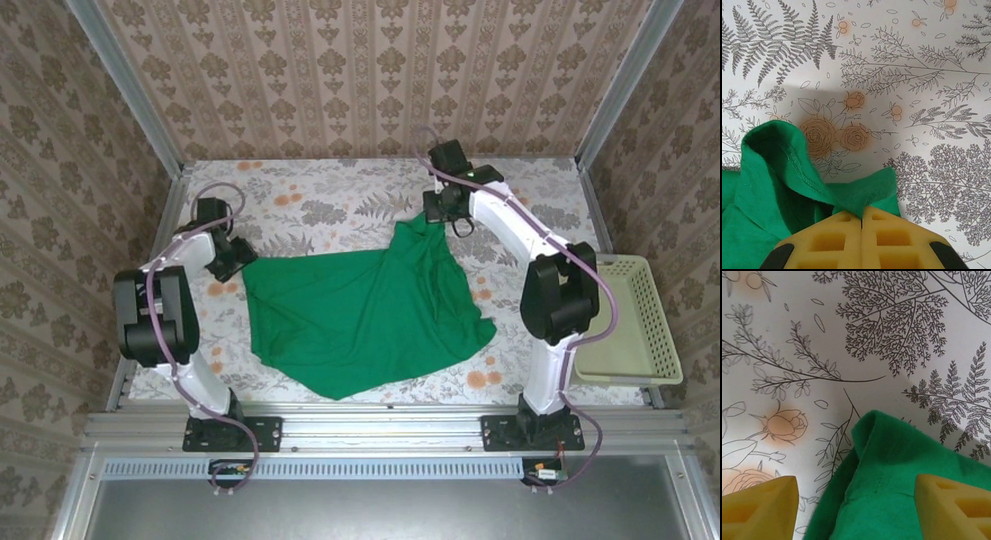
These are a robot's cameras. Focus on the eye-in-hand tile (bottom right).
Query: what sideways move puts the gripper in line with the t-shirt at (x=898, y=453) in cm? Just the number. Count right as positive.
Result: +2.1
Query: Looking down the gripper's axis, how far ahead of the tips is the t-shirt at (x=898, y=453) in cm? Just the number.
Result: 2.4
